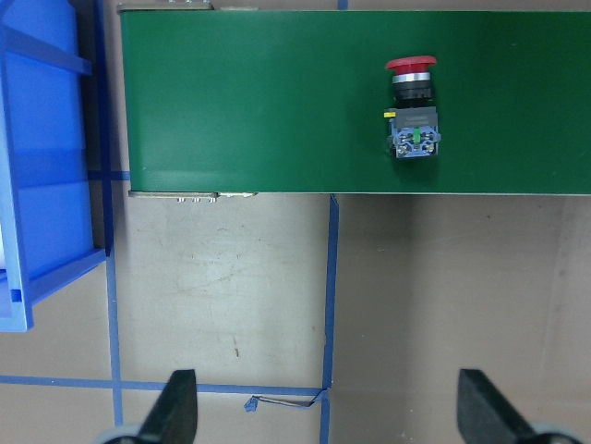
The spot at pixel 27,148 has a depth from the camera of 346 mm.
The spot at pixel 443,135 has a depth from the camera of 367 mm.
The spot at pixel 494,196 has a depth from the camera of 444 mm.
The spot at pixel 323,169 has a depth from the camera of 374 mm.
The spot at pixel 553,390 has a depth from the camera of 479 mm.
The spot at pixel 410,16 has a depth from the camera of 351 mm.
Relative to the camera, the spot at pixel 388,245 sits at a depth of 455 mm.
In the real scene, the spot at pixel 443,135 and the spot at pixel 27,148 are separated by 345 mm, point to point.
